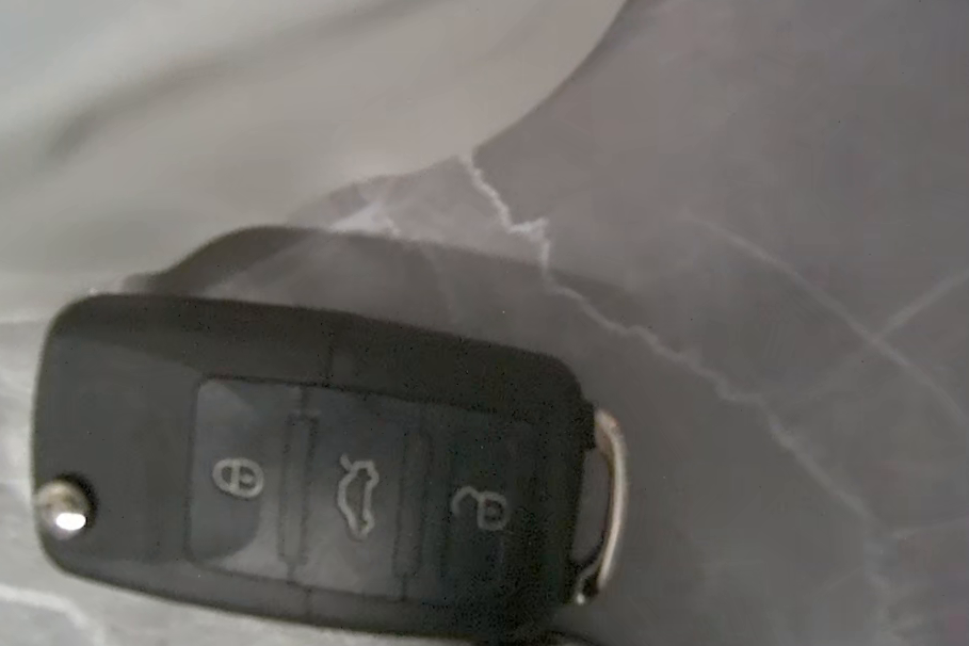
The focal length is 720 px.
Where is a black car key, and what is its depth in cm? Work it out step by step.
Position in the image: (300, 464)
Edge pixels: (34, 427), (622, 508)
Size in the image = sqrt((622 - 34)^2 + (508 - 427)^2) = 594 px
True size ≈ 7.0 cm
Depth = focal length * true size / size in the image = 720 * 7.0 / 594 = 8.5 cm
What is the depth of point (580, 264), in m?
0.091
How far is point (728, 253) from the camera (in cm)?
9.0
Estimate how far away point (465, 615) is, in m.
0.081
